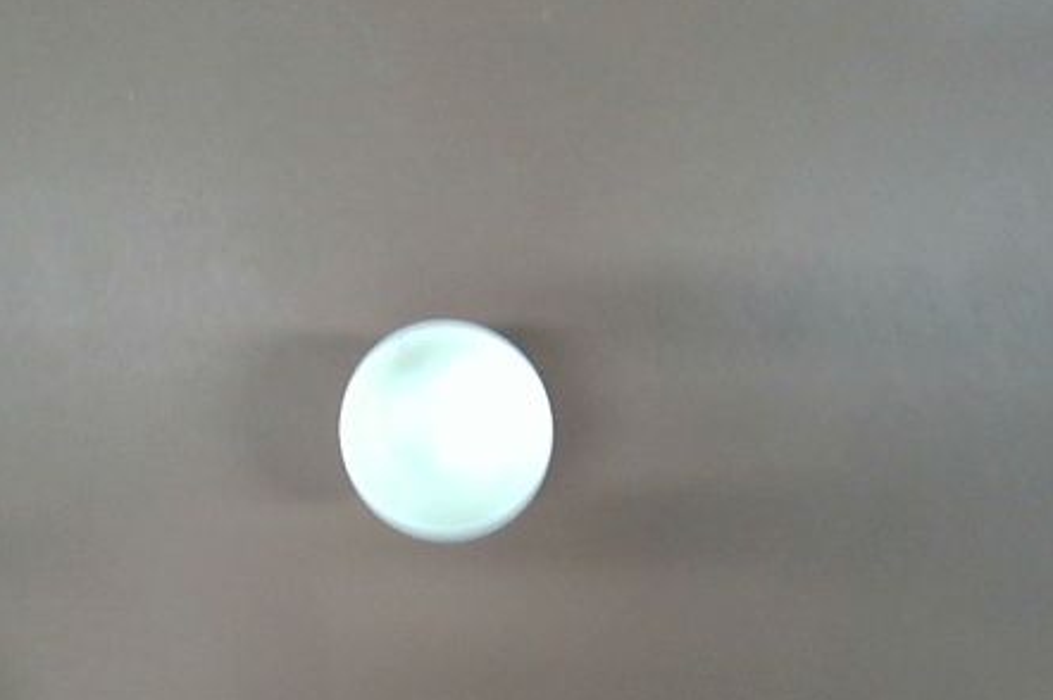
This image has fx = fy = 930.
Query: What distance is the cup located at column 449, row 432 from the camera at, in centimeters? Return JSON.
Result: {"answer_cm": 34.6}
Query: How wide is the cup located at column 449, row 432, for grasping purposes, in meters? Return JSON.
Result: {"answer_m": 0.078}
